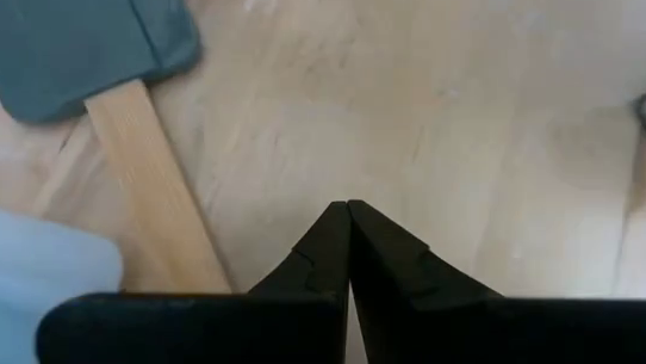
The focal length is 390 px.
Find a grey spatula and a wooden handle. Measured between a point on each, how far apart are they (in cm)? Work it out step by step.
Grey spatula: at (85, 28), depth: about 12.5 cm
Wooden handle: at (122, 111), depth: about 12.2 cm
Gap in the image plane: about 3.1 cm
Depth gap = 12.5 - 12.2 = 0.3 cm
Distance = sqrt(gap in the image plane^2 + depth gap^2) = sqrt(3.1^2 + 0.3^2) = 3.1 cm
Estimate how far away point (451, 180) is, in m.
0.132
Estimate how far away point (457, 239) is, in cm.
12.7
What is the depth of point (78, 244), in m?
0.109
